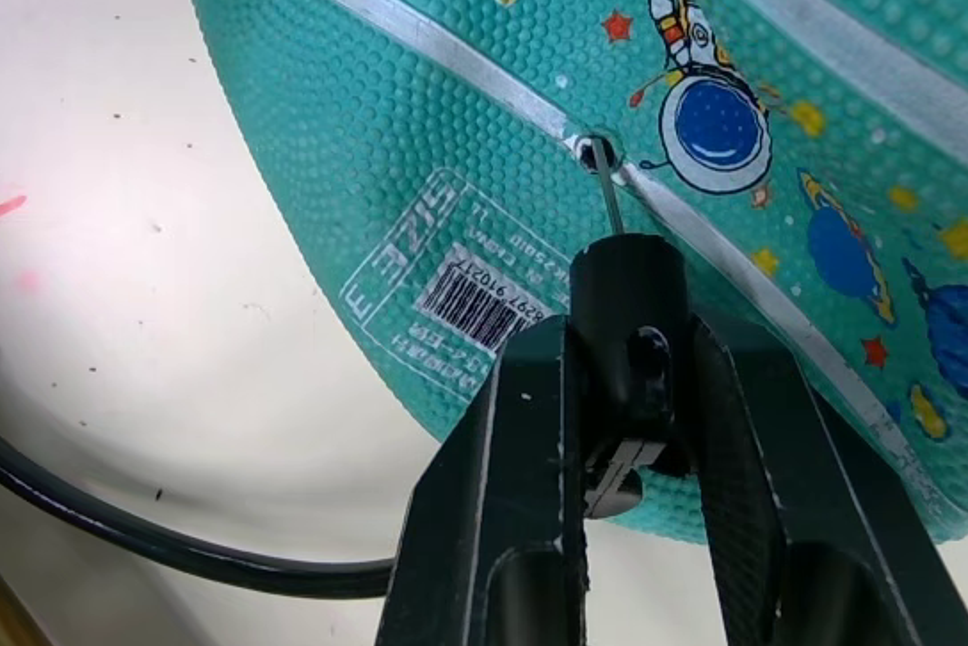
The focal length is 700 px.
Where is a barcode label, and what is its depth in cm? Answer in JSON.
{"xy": [470, 296], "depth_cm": 12.8}
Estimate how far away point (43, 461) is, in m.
0.18
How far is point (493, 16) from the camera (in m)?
0.12
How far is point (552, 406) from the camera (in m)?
0.07
